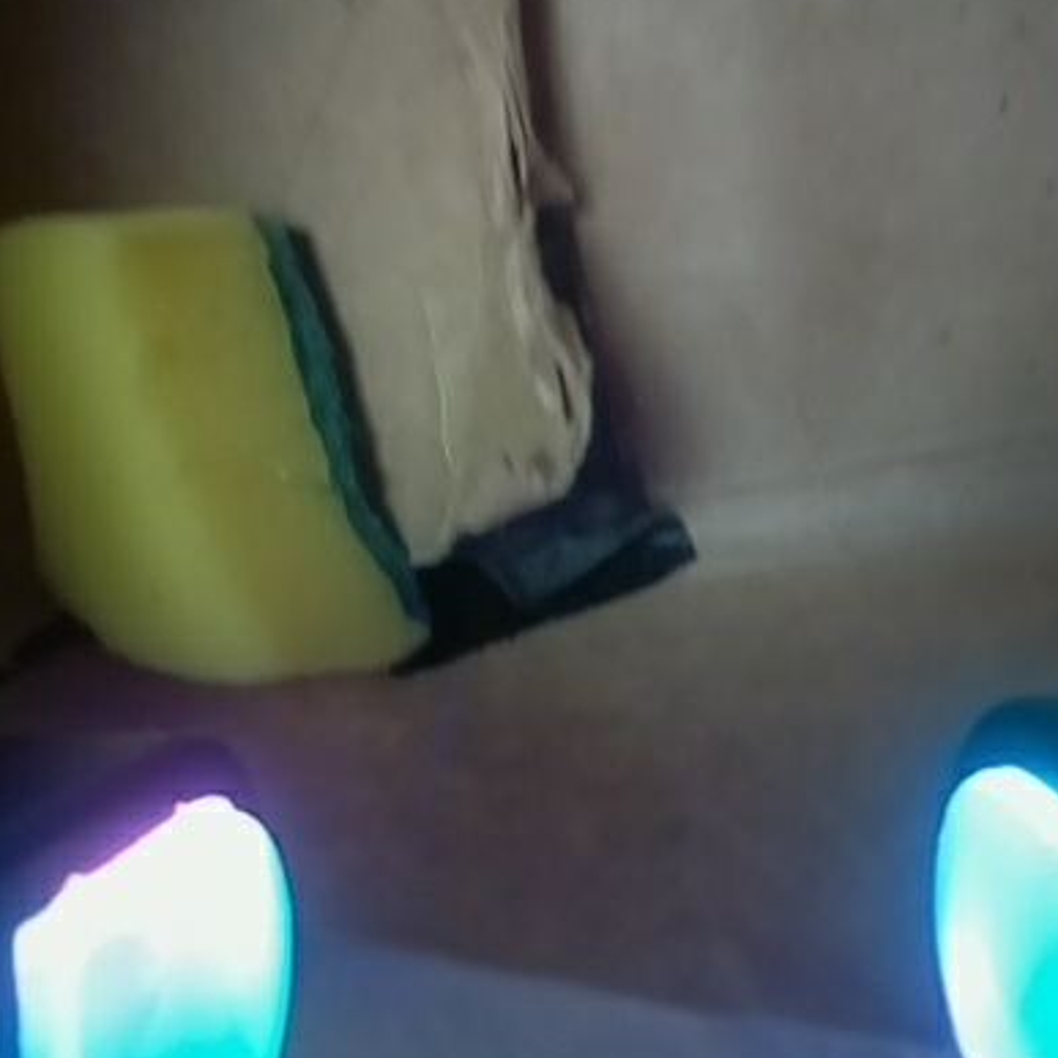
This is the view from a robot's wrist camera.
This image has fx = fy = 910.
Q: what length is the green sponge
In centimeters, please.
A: about 5.9cm
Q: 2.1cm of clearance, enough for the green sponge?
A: no
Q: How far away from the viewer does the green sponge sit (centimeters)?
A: about 10.8cm
